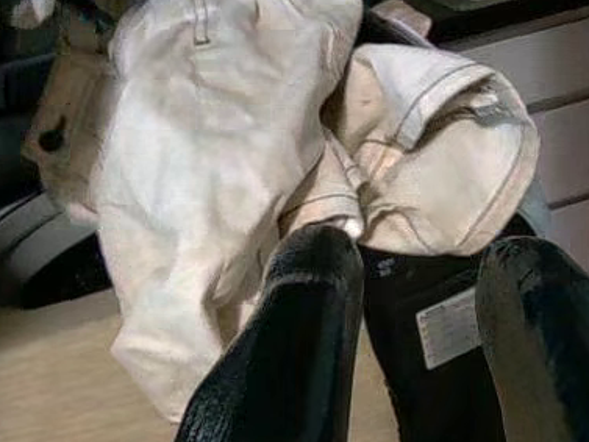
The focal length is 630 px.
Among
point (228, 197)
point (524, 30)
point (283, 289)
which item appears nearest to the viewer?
point (283, 289)

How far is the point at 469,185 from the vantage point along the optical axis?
318 mm

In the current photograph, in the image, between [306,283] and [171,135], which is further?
[171,135]

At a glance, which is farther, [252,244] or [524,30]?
[524,30]

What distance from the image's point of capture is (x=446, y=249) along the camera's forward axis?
33.3 cm

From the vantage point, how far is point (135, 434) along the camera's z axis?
0.38 metres

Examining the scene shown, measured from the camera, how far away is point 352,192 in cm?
30.9

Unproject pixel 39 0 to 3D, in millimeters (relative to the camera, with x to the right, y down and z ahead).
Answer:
(-110, -96, 286)

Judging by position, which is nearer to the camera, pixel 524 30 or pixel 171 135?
pixel 171 135

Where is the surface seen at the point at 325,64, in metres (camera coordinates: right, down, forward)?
(0.015, -0.075, 0.301)

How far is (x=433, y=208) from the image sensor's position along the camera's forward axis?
326mm

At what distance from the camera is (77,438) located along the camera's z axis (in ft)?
1.25

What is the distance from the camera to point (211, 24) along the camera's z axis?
313 mm

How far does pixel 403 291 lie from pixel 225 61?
15.8 cm

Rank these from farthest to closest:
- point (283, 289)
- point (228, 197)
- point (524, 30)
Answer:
point (524, 30) > point (228, 197) > point (283, 289)

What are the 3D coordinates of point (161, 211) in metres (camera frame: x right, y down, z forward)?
(-0.058, -0.004, 0.291)

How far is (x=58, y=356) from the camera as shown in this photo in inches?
14.29

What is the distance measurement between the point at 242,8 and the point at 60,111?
0.14 meters

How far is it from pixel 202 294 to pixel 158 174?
0.06 metres

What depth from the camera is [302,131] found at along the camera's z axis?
0.949 ft

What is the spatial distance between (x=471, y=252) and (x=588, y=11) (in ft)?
2.45

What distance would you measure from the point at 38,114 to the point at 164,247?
162 mm

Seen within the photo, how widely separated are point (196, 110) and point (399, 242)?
0.13 meters
